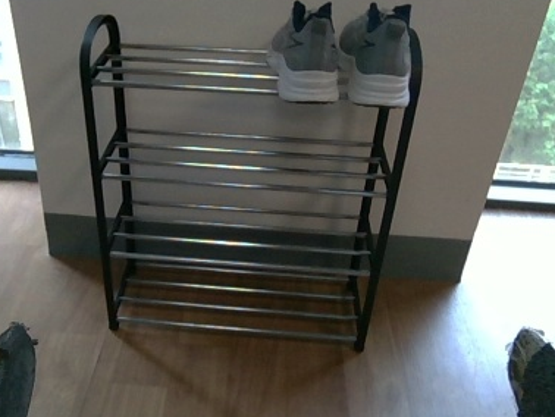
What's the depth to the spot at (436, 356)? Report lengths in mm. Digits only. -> 1057
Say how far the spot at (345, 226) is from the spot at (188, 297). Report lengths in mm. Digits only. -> 354
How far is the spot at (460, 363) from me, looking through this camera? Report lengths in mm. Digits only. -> 1043
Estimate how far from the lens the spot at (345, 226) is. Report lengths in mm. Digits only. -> 1234
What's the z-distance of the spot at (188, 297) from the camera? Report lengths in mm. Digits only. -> 1159
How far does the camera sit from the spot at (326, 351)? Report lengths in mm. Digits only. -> 1048
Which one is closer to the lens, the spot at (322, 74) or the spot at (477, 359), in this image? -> spot at (322, 74)
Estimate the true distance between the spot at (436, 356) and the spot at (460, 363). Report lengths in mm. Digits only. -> 40
